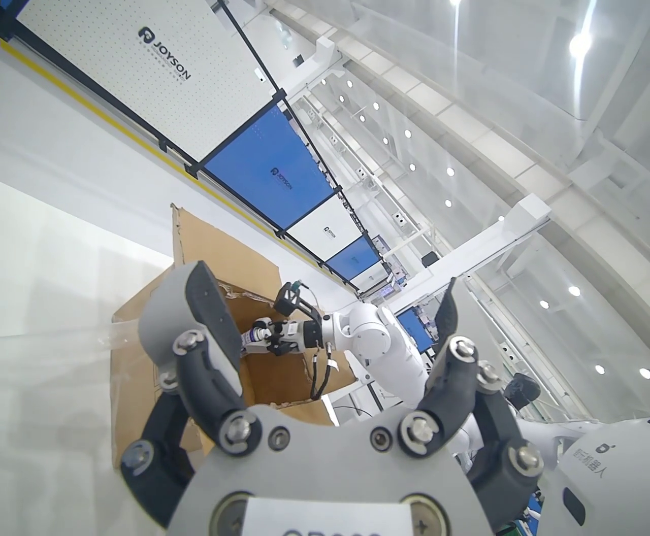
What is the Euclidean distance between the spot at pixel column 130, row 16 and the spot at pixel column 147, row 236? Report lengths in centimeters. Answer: 142
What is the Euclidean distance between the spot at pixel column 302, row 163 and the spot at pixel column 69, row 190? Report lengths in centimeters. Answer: 217
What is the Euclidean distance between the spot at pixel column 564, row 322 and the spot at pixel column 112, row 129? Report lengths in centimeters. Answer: 1046
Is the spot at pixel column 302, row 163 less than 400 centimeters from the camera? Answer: yes
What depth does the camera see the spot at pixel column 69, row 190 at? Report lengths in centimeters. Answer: 112
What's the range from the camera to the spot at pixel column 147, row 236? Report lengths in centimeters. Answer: 143
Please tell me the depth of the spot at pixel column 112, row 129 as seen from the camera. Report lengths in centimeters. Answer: 165
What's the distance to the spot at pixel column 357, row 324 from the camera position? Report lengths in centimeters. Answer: 47
